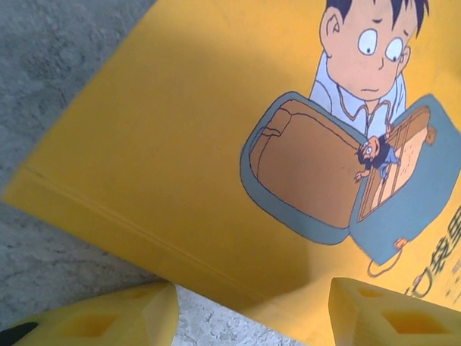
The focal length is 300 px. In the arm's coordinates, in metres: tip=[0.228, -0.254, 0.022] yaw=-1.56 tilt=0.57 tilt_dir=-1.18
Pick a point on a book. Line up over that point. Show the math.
Book: pixel (190, 152)
Where the gripper would land: (248, 292)
Offset right in the image ≈ -0.017 m
Offset up in the image ≈ 0.046 m
Image right, in the arm's axes = (cos(yaw), sin(yaw)) = (cos(-1.56), sin(-1.56)) = (0.011, -1.000)
Image up, in the arm's axes = (-sin(yaw), cos(yaw)) = (1.000, 0.011)
Move = offset right × image right + offset up × image up = -0.017 × (0.011, -1.000) + 0.046 × (1.000, 0.011) = (0.046, 0.018) m
Goal = tip + move = (0.228, -0.254) + (0.046, 0.018) = (0.274, -0.236) m
Distance to move = √(0.046² + 0.018²) = 0.049 m
Lined up already (within 0.02 m)? 0.049 ≥ 0.02, so no
